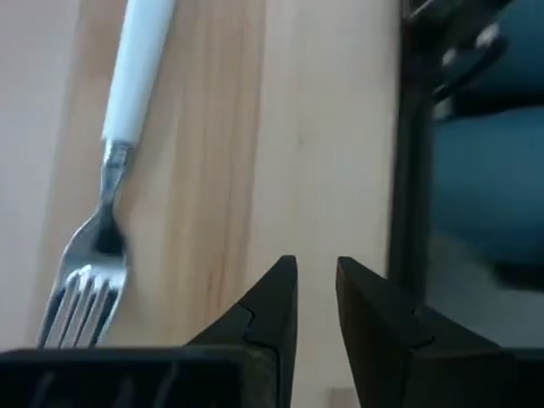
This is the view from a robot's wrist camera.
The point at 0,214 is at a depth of 0.14 meters.
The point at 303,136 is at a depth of 0.16 meters.
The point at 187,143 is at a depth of 0.15 meters.
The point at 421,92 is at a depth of 0.17 meters.
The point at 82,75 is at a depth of 0.15 meters.
